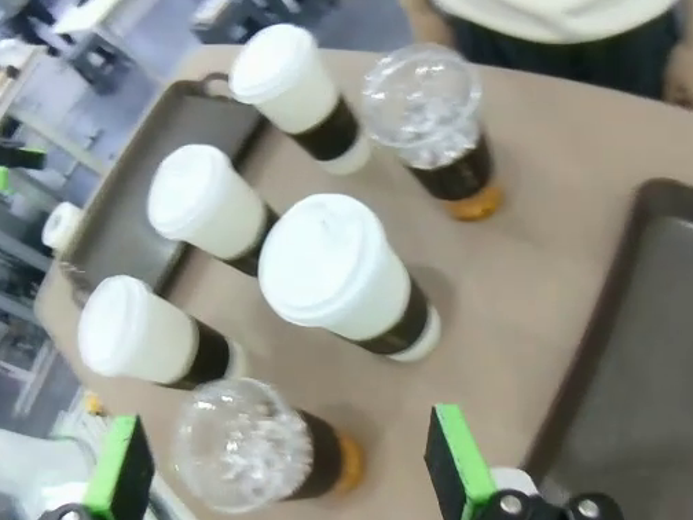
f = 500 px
How do the spot at (85, 51) and the spot at (349, 33) compare, which is closer to the camera?
A: the spot at (85, 51)
B: the spot at (349, 33)
B
From the camera's point of view, is the spot at (414, 218) or the spot at (162, 63) farther away?
A: the spot at (414, 218)
B: the spot at (162, 63)
B
which one closer to camera, the spot at (18, 198) or the spot at (381, 310)?
A: the spot at (18, 198)
B: the spot at (381, 310)
B
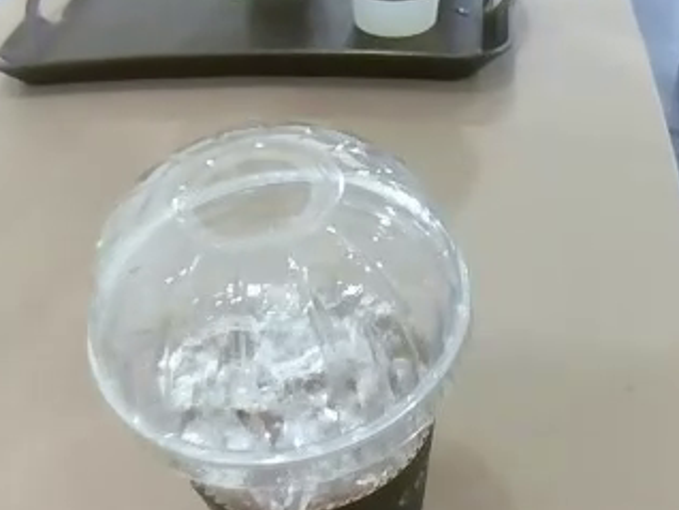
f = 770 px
How do the spot at (197, 500) and the spot at (9, 197) compare, which is closer to the camera?
A: the spot at (197, 500)
B: the spot at (9, 197)
A
From the camera's point of view, is the spot at (244, 255) or the spot at (554, 182) farther away?
A: the spot at (244, 255)
B: the spot at (554, 182)
B
which one closer to camera, the spot at (308, 363) or the spot at (626, 193)?
A: the spot at (308, 363)
B: the spot at (626, 193)
A
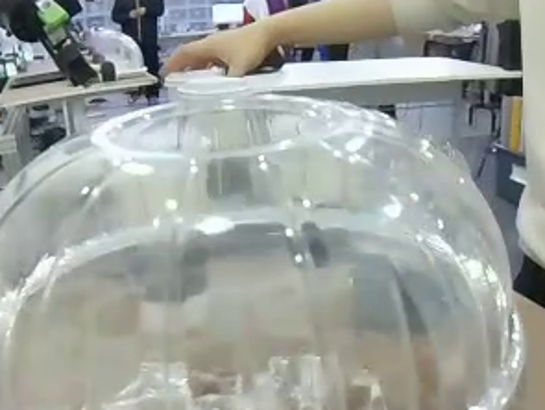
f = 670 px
How do the spot at (534, 115) and the spot at (23, 130) compare, which is closer to the camera?
A: the spot at (534, 115)
B: the spot at (23, 130)
A
From the camera's point of view, is the spot at (436, 87) or the spot at (538, 115) farther away?
A: the spot at (436, 87)
B: the spot at (538, 115)
A
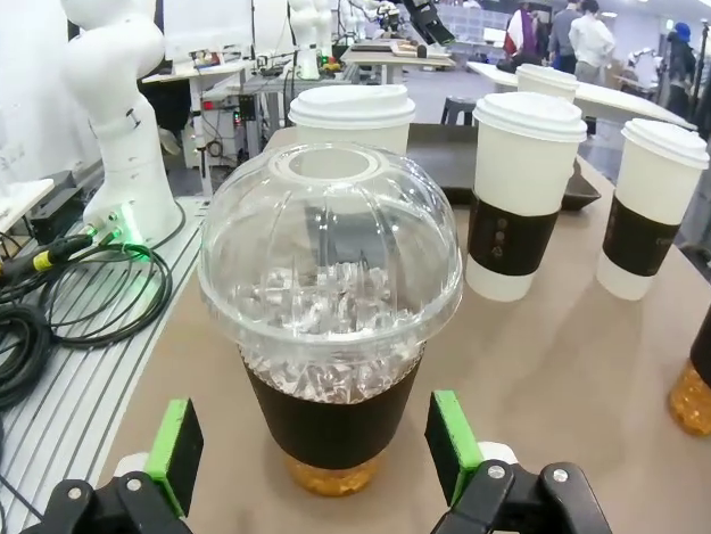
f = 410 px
How do the spot at (674, 284) and the spot at (2, 199) compare, which is closer to the camera?
A: the spot at (674, 284)
B: the spot at (2, 199)
A
From the camera's point of view, is the spot at (22, 165) or the spot at (157, 378) farther away?
A: the spot at (157, 378)
B: the spot at (22, 165)
B
